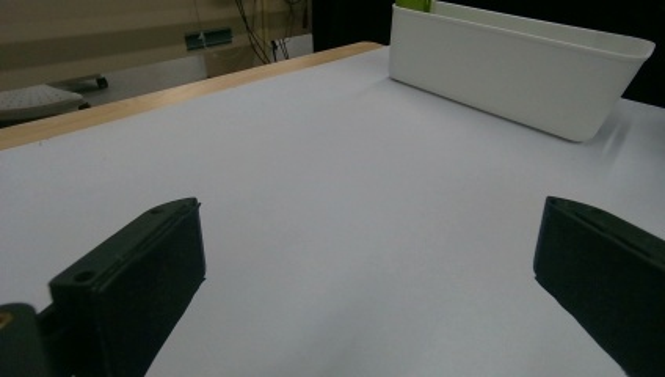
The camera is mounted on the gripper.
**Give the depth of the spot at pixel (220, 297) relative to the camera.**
19.3 centimetres.

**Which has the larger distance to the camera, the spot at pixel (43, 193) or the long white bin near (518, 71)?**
The long white bin near (518, 71).

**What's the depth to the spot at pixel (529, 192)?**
29.0 centimetres.

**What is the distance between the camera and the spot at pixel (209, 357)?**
16.5 centimetres.

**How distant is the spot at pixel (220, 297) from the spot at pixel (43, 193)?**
17.3 centimetres.

